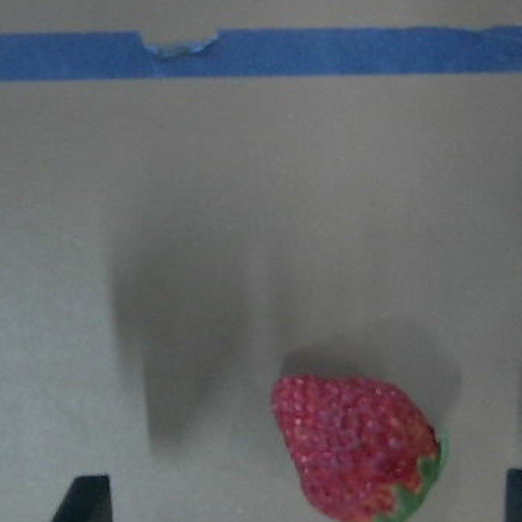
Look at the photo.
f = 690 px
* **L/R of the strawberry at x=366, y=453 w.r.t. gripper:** right
